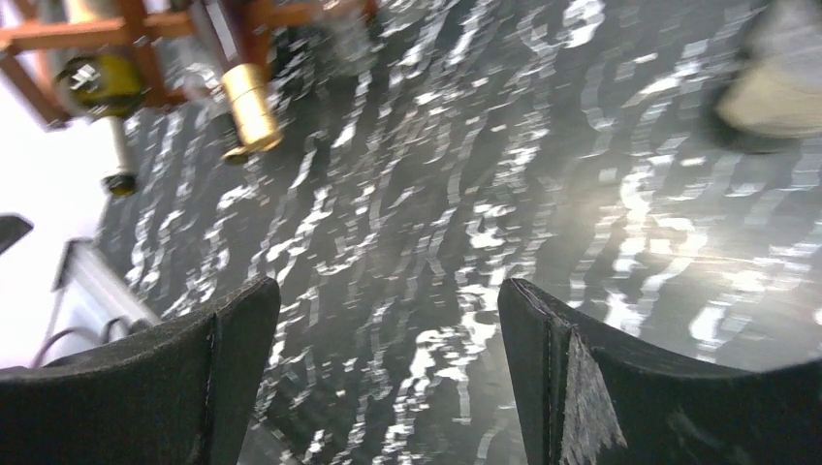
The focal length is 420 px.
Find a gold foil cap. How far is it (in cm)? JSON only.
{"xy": [243, 82], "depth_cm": 33.4}
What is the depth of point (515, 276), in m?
0.37
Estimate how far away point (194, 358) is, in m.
0.09
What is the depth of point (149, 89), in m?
0.43
